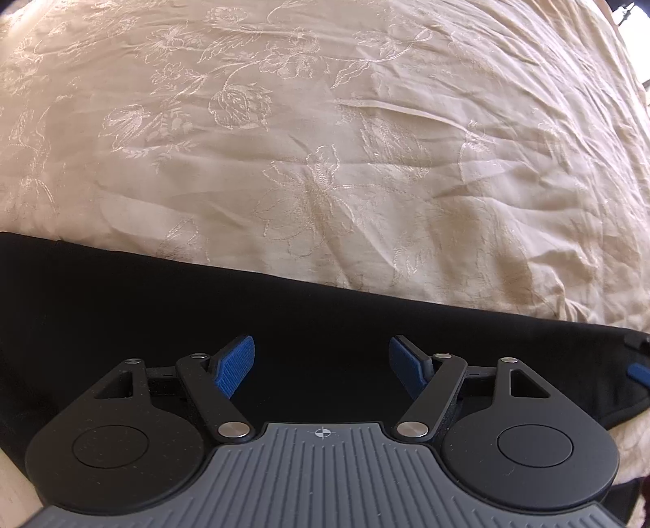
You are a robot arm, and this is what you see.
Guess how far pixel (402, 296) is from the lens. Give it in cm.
18.8 cm.
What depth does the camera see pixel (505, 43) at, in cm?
26.6 cm.
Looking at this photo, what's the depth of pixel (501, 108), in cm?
22.9 cm.
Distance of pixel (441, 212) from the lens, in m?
0.201 m.
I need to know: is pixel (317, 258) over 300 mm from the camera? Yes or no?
No.
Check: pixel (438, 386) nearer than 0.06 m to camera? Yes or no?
No.
